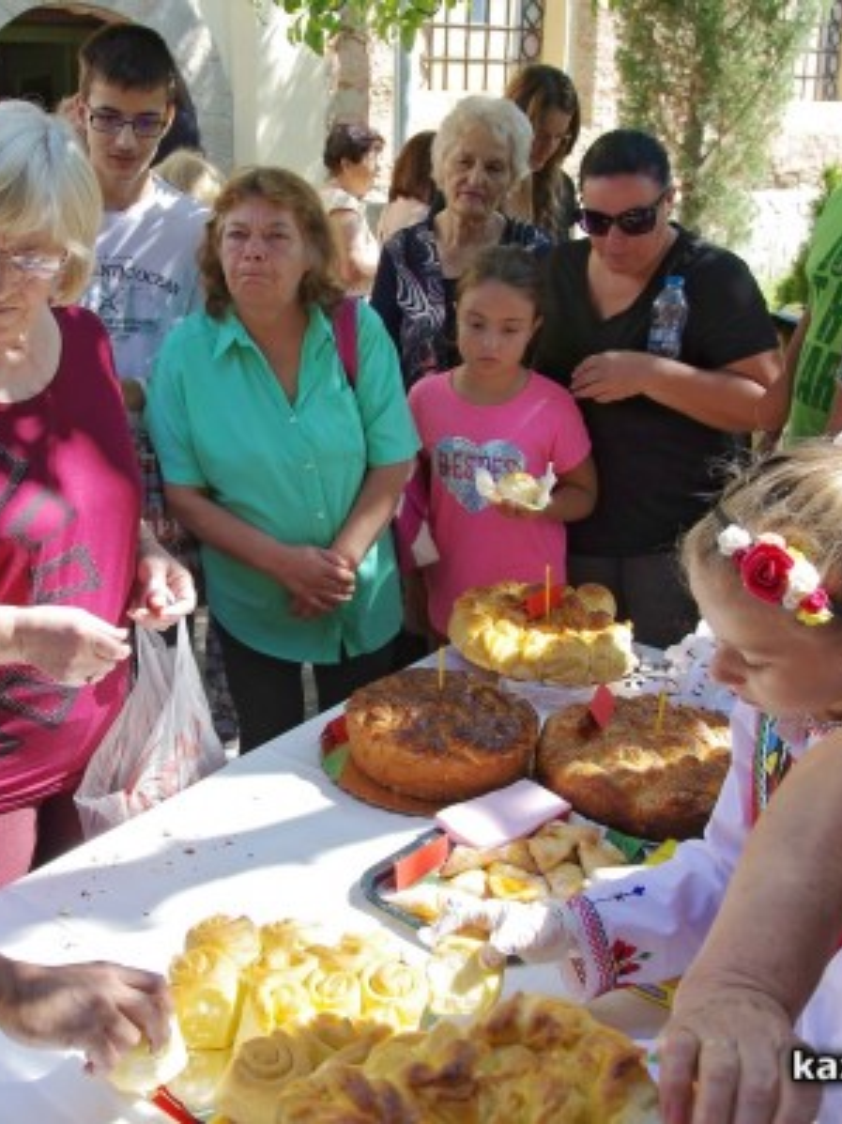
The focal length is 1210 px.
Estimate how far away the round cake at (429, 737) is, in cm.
225.4
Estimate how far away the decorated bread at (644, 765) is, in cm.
214.6
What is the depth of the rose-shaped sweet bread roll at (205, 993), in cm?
152.4
